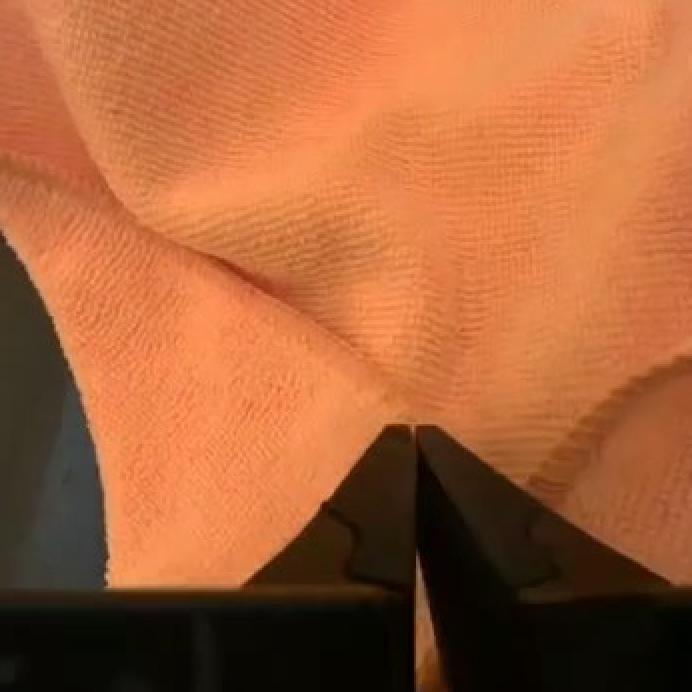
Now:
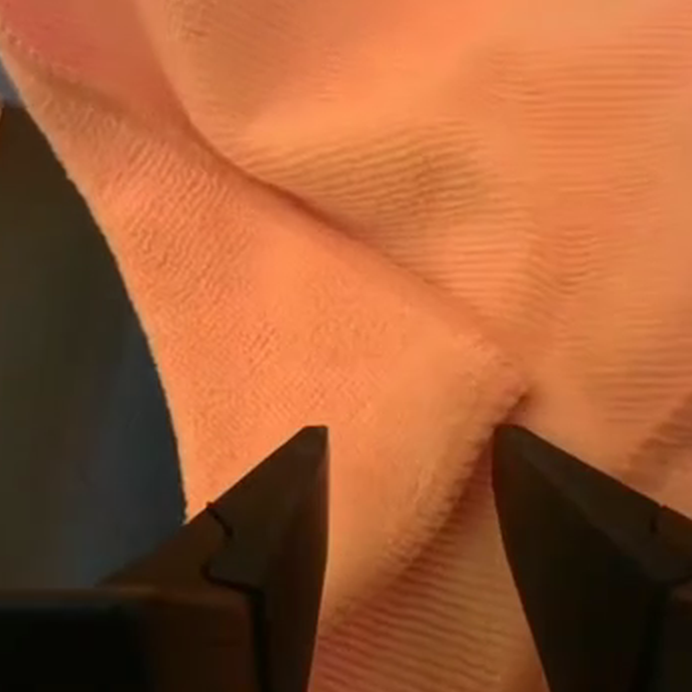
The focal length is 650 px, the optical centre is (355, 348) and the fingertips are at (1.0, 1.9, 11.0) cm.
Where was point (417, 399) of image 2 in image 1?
[323, 451]
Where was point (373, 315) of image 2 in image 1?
[284, 367]
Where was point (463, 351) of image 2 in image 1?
[364, 403]
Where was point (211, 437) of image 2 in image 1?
[136, 491]
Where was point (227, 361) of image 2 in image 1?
[154, 415]
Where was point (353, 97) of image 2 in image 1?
[265, 163]
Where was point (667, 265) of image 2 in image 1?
[551, 313]
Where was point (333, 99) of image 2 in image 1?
[246, 166]
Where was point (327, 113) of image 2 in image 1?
[241, 179]
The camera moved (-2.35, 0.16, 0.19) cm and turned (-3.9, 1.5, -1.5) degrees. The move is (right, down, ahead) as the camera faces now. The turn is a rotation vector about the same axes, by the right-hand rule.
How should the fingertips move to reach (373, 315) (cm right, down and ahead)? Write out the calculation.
In image 1: (284, 367)
Lens distortion: small
Corrected for the turn = (284, 367) rotated by (3.9, -1.5, 1.5) degrees = (267, 321)
Disparity in x = 267 - 373 = -106 px
Pixels from centre = 267 - 355 = -88 px
Depth = (focal length · move right - pixels from centre · move ahead) / disparity = (650 · (-2.35) - (-88) · 0.19) / (-106) = (-1527.5 - (-16.72)) / (-106) = -1510.78 / (-106) = 14.3 cm
Right of the camera = (x - centre x) · depth / focal length = (373 - 355) · 14.3 / 650 = 0.4 cm
Down from the camera = (y - centre y) · depth / focal length = (315 - 348) · 14.3 / 650 = -0.7 cm
From the fingertips = (right, down, depth) - fingertips = (0.4, -0.7, 14.3) - (1.0, 1.9, 11.0) = (-0.6, -2.6, 3.3) cm
Between the fingers? no
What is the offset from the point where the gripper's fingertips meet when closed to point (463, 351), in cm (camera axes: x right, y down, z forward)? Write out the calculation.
In image 1: (364, 403)
Lens distortion: small
Corrected for the turn = (364, 403) rotated by (3.9, -1.5, 1.5) degrees = (346, 359)
Disparity in x = 346 - 463 = -117 px
Pixels from centre = 346 - 355 = -9 px
Depth = (focal length · move right - pixels from centre · move ahead) / disparity = (650 · (-2.35) - (-9) · 0.19) / (-117) = (-1527.5 - (-1.71)) / (-117) = -1525.79 / (-117) = 13.0 cm
Right of the camera = (x - centre x) · depth / focal length = (463 - 355) · 13.0 / 650 = 2.2 cm
Down from the camera = (y - centre y) · depth / focal length = (351 - 348) · 13.0 / 650 = 0.1 cm
From the fingertips = (right, down, depth) - fingertips = (2.2, 0.1, 13.0) - (1.0, 1.9, 11.0) = (1.2, -1.8, 2.0) cm
Between the fingers? no
